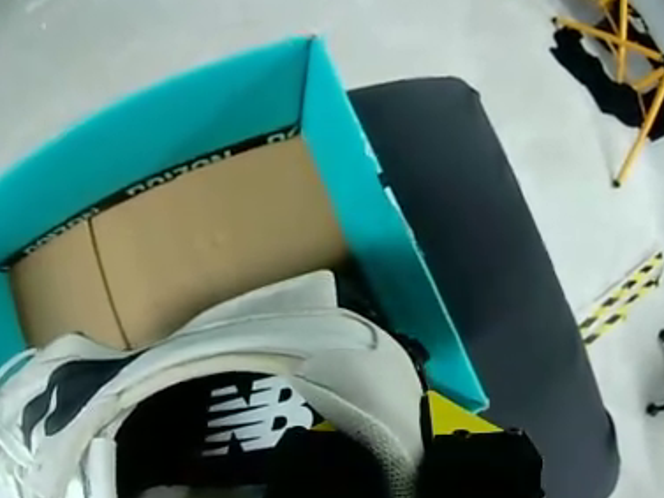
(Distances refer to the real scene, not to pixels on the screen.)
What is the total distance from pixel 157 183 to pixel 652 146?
7.592 ft

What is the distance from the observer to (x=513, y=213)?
41.0 cm

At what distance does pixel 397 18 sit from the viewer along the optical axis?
1342 millimetres

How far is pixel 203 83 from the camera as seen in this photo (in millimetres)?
242

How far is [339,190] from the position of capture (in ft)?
1.083

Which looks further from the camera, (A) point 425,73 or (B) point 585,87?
(B) point 585,87

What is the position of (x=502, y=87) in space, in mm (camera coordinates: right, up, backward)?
(692, 703, -1359)

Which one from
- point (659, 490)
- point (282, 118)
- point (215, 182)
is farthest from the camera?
point (659, 490)

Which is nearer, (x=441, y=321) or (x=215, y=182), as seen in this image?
(x=441, y=321)

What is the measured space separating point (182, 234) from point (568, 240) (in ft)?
4.717

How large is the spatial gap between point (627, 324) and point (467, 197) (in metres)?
1.497

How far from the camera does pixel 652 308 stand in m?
1.297

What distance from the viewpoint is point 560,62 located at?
4.740 feet

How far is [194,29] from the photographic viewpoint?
1215 millimetres

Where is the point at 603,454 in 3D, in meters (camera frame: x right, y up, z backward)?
(0.378, -0.305, -0.373)

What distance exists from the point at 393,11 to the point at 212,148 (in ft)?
4.602

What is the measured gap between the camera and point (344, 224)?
1.181ft

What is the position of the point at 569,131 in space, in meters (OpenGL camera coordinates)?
(1.045, 0.556, -1.378)

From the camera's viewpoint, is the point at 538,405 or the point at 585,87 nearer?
the point at 538,405

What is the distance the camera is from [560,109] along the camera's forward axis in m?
1.391

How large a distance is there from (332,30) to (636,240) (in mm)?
1676

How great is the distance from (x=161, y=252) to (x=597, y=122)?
191.4cm

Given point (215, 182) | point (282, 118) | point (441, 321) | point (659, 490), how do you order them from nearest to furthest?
point (441, 321)
point (282, 118)
point (215, 182)
point (659, 490)
